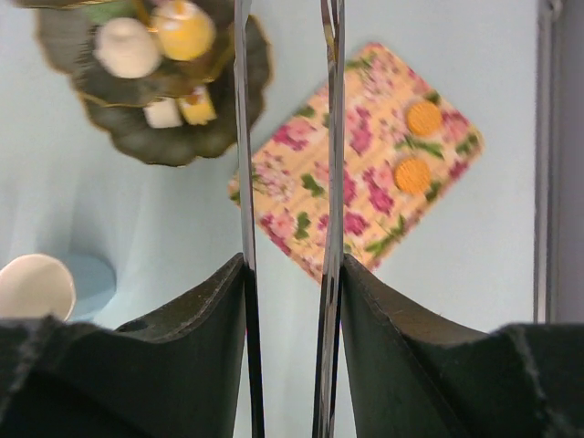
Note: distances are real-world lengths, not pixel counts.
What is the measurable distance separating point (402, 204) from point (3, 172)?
53.2 centimetres

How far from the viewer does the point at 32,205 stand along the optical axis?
0.465 meters

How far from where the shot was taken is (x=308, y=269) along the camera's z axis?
1.497ft

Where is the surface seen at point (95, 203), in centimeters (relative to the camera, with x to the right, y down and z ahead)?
(-26.4, -2.3, 46.7)

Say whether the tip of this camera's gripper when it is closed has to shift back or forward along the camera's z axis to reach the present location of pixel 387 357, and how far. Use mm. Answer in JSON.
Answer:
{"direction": "back", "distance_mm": 79}

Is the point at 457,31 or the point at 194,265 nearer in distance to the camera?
the point at 194,265

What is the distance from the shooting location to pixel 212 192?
0.471 m

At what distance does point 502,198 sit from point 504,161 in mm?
51

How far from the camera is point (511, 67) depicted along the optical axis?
0.495 m

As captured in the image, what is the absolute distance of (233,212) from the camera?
1.540 feet

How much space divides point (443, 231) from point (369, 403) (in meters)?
0.423

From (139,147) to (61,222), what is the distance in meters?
0.147

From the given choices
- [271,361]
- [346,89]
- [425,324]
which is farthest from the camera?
[346,89]

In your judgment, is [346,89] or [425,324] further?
[346,89]

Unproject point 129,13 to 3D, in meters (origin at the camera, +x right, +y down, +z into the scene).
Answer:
(-0.166, -0.207, 0.351)

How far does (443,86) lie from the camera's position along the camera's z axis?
0.490m

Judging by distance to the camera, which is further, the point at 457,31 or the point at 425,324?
the point at 457,31

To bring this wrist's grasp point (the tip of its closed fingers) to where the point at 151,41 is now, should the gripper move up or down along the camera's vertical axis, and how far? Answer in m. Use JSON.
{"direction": "up", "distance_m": 0.194}

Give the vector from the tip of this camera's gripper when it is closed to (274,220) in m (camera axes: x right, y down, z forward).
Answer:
(-0.027, -0.018, 0.318)

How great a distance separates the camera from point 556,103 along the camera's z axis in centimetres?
51.5

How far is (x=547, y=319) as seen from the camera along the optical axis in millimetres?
483

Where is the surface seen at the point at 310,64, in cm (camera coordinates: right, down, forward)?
(2.0, -21.6, 49.0)

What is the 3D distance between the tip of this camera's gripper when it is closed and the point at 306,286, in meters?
0.321

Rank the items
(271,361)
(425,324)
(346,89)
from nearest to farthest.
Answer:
(425,324)
(271,361)
(346,89)

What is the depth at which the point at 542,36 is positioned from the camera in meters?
0.510

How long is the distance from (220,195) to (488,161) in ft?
1.198

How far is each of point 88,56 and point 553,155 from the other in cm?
59.6
